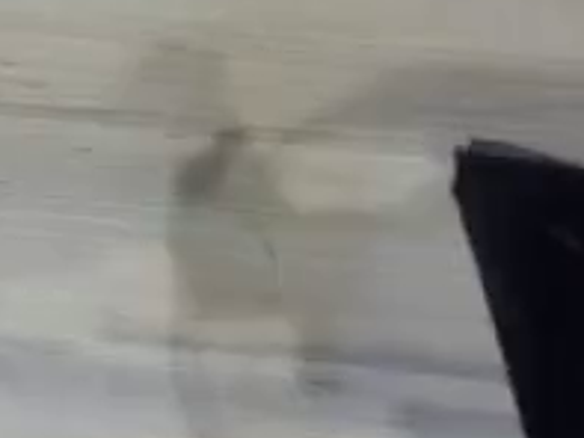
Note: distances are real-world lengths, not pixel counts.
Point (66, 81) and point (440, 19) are 15.9 cm apart.
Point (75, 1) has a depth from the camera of 44.8 cm.
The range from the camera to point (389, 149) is 45.3 cm.
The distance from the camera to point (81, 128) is 45.2 cm.
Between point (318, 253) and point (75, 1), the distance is 14.7 cm.
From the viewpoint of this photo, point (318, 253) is 45.6 cm away.
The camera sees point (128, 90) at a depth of 45.1 cm.
